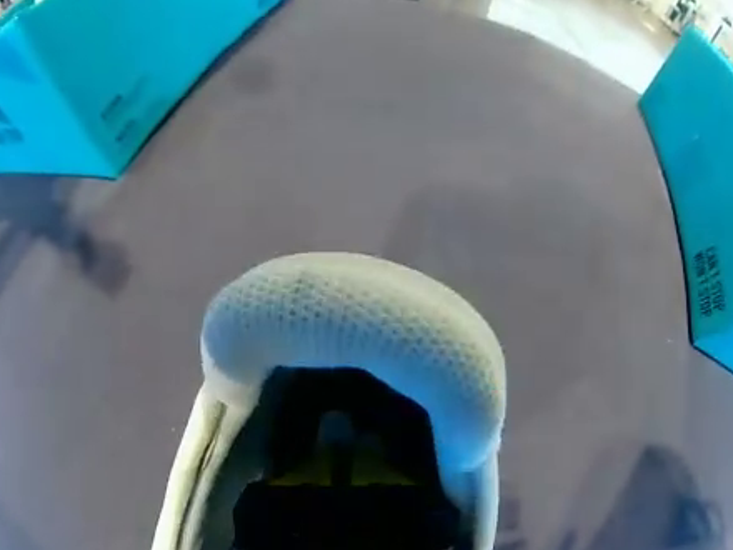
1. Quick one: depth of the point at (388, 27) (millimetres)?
Close to 274 mm.
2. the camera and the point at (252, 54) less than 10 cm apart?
no
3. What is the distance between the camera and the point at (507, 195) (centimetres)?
The point at (507, 195) sits about 19.4 cm away.
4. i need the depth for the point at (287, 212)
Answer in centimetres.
Somewhere near 17.8 cm.
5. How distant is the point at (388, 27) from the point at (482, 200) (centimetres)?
My estimate is 21.5 cm.
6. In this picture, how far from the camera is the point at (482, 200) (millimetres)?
About 190 mm.
